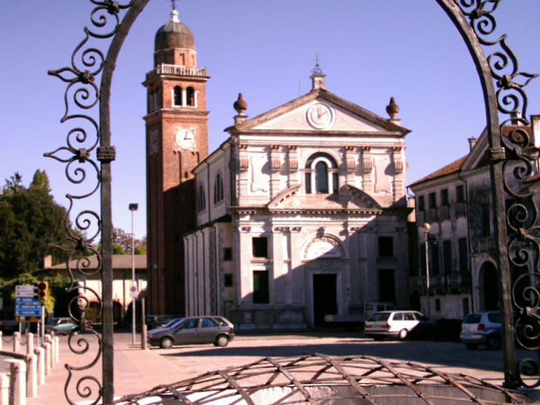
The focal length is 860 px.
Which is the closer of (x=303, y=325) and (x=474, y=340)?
(x=474, y=340)

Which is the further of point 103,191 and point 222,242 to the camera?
point 222,242

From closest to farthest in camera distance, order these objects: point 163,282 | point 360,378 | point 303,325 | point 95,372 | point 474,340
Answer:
point 360,378
point 95,372
point 474,340
point 303,325
point 163,282

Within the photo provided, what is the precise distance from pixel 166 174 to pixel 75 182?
6205 centimetres

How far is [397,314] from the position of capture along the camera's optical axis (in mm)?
41500

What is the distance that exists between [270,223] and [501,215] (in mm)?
49237

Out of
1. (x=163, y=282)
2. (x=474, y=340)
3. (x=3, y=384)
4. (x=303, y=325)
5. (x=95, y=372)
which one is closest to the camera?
(x=3, y=384)

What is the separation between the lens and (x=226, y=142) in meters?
59.9

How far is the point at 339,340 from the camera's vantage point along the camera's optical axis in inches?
1689

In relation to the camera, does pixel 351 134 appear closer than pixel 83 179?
No

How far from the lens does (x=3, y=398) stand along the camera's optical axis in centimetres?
1339

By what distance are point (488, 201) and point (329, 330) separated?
13.5 metres

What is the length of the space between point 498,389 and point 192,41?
6825 cm

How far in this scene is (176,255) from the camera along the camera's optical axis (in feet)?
232

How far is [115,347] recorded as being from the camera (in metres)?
42.2

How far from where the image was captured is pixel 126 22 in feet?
29.3

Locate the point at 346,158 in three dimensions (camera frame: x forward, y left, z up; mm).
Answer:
(60219, -5372, 3116)

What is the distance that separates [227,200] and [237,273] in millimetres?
6086

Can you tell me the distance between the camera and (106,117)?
880 cm

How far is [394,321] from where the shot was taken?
4106cm

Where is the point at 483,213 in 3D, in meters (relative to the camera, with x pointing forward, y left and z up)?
(48.41, -12.01, -0.61)

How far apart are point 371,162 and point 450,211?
9694 mm

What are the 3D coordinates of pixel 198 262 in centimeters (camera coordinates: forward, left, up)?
(6419, 531, -447)
